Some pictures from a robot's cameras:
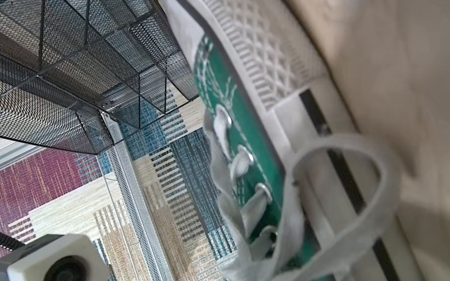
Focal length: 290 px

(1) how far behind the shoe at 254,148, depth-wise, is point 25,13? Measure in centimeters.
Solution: 38.5
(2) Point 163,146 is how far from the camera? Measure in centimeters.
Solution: 83.5
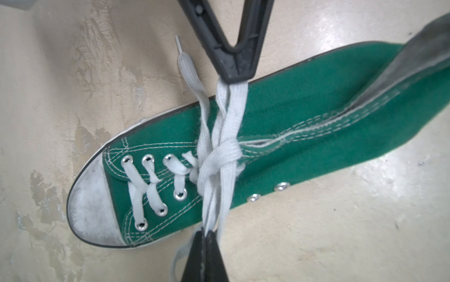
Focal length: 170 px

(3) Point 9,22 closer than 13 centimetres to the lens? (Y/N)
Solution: N
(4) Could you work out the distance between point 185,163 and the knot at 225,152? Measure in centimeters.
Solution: 3.7
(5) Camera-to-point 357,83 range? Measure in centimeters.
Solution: 10.0
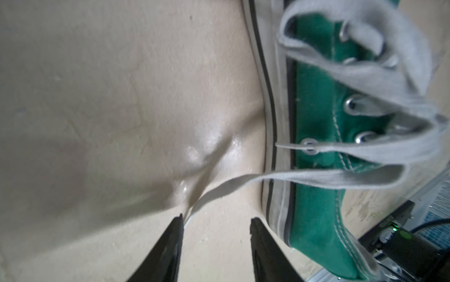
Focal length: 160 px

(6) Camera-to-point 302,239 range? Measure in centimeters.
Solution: 11.3
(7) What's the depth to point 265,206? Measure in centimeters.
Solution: 13.6
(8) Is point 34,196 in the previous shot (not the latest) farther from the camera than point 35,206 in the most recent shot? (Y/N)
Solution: Y
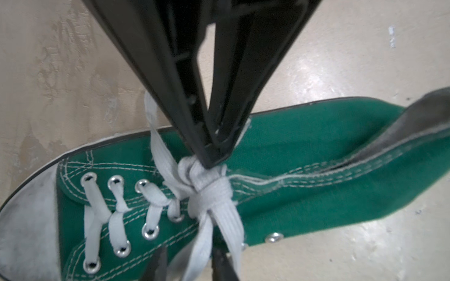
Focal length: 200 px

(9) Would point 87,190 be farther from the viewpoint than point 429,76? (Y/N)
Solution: N
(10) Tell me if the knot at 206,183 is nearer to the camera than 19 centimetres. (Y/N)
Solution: Y
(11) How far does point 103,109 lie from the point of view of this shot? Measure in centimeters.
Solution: 15.5
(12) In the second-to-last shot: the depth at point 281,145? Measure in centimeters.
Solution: 9.5
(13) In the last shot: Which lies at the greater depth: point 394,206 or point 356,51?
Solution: point 356,51
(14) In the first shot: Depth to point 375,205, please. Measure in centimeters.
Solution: 6.7
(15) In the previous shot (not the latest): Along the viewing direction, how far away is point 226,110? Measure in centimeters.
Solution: 9.7
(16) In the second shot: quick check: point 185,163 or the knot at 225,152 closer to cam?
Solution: knot at 225,152
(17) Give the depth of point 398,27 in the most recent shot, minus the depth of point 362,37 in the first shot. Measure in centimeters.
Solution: 10.9
